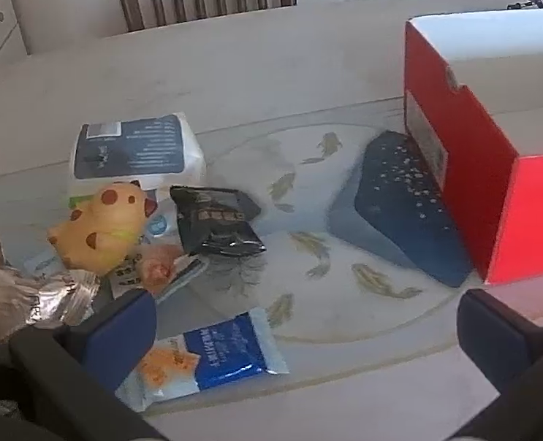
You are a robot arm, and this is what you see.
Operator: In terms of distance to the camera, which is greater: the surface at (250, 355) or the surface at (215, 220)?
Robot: surface at (215, 220)
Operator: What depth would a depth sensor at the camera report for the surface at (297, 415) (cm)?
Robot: 29.7
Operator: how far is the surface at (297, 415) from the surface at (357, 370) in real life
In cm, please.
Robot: 4.6
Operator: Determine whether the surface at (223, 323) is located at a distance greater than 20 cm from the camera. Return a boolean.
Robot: True
